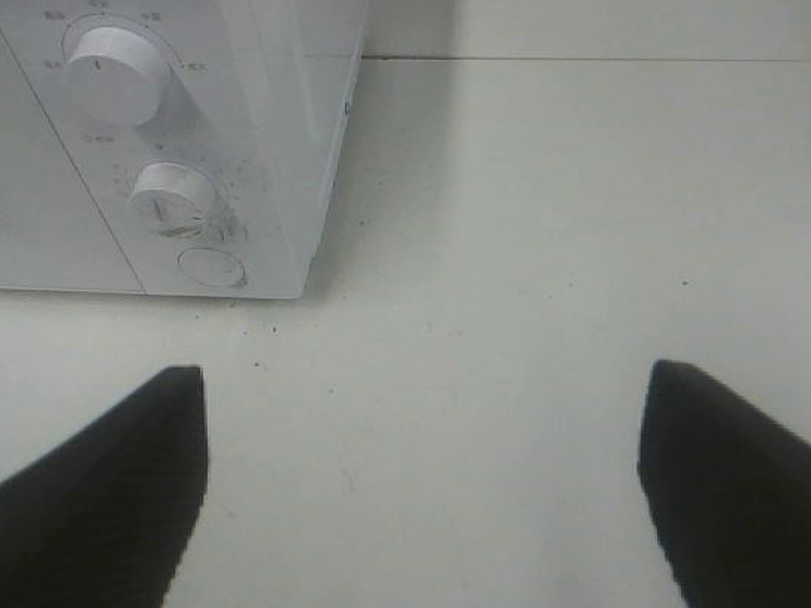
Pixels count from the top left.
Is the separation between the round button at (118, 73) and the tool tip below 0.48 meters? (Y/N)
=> Y
